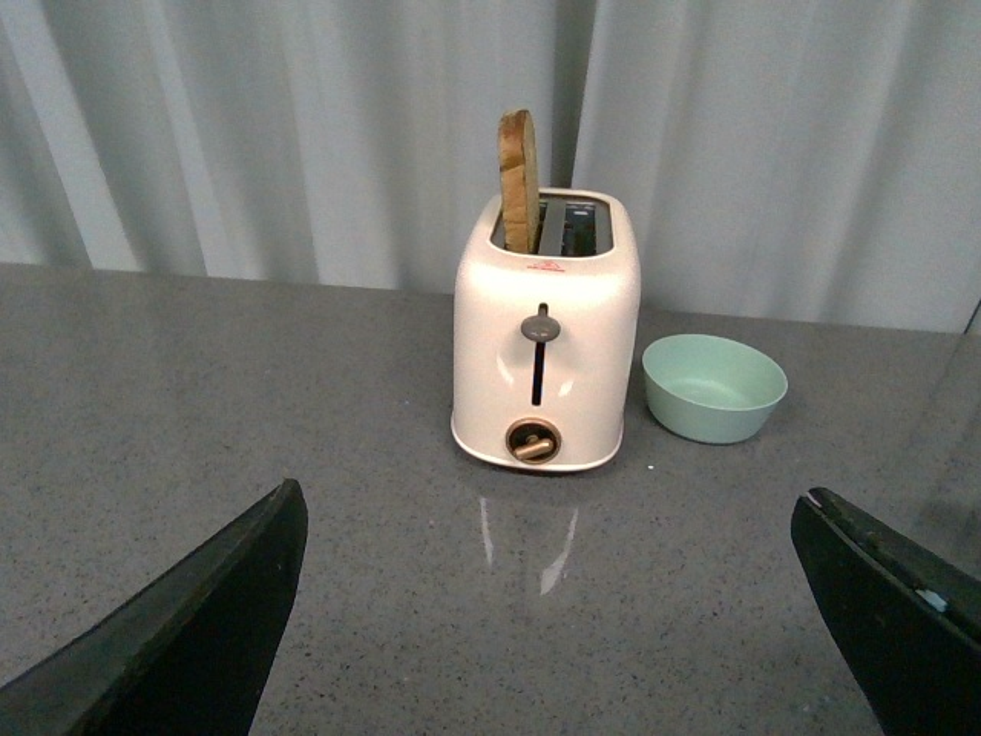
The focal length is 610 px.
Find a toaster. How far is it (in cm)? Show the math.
Pixel: (546, 318)
Edge pixels: (454, 322), (634, 337)
Apparent size = sqrt((634 - 454)^2 + (337 - 322)^2) = 181 px
Physical size ≈ 12.0 cm
Depth = focal length * physical size / apparent size = 610 * 12.0 / 181 = 40.4 cm
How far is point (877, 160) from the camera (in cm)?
59.6
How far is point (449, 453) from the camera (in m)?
0.48
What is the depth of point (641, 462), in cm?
48.1
